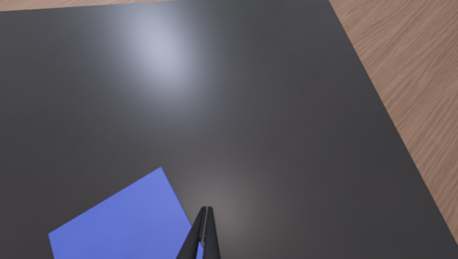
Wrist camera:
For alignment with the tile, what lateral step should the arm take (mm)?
left by 54
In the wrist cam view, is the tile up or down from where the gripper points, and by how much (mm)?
down by 8
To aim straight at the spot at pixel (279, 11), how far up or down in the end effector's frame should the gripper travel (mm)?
up by 179
